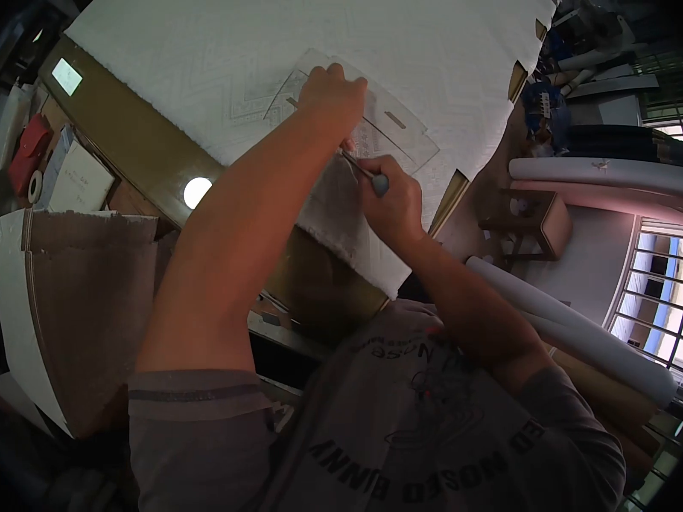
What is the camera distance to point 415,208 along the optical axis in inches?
12.39

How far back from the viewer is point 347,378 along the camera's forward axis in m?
0.260

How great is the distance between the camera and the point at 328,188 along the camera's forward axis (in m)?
0.383

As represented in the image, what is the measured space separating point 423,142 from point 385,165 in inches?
5.92

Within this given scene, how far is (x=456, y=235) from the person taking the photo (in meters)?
1.401

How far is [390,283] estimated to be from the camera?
1.375 ft

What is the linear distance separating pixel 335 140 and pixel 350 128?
3.7 cm

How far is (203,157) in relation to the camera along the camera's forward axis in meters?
0.337

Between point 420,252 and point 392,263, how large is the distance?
4.49 inches

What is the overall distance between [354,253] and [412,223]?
0.117 meters

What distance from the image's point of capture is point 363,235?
1.316ft

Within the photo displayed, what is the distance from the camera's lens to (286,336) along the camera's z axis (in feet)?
1.370

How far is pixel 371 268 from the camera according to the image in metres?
0.410

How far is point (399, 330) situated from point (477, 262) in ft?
4.198

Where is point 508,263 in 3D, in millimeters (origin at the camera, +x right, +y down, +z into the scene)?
(1121, 56, 1500)

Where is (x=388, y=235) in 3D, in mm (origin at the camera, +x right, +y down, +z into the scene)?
(59, -26, 326)

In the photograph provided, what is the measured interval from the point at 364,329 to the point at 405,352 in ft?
0.320

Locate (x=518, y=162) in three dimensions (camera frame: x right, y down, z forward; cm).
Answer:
(120.7, -62.5, 139.4)
